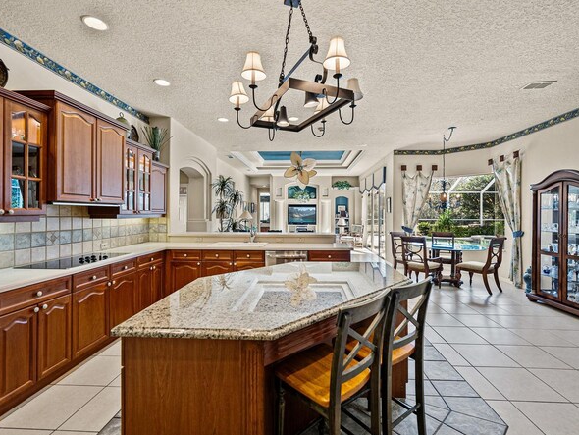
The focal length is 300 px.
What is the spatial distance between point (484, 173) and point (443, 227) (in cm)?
141

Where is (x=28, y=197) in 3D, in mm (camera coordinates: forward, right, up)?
(2392, -2074, 158)

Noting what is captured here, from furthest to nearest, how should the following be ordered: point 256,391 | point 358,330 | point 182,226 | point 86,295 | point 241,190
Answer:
point 241,190
point 182,226
point 86,295
point 358,330
point 256,391

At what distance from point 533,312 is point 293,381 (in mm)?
4308

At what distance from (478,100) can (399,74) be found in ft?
4.85

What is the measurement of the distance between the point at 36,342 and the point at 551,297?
590 centimetres

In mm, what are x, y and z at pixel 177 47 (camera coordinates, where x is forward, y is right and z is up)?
(2665, -1004, 1519)

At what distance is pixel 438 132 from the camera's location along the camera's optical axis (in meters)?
5.34

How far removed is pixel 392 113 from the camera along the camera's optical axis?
4.37 m

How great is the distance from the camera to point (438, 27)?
2.35 metres

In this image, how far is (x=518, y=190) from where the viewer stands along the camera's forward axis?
5.39 meters

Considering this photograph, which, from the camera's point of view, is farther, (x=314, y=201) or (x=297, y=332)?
(x=314, y=201)

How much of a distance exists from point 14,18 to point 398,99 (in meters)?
3.85

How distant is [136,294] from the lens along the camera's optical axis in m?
3.54

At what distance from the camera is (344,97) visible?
1.86m

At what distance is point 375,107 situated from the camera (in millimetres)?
4122

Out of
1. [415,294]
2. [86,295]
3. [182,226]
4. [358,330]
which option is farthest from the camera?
[182,226]

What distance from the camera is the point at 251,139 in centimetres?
595

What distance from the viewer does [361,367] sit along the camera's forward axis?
1.35 m

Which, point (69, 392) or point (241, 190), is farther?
point (241, 190)

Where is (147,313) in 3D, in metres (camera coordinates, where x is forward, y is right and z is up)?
(1.41, -0.66, -0.45)

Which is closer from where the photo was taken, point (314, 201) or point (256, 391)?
point (256, 391)

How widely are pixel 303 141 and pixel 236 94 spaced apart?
3874mm
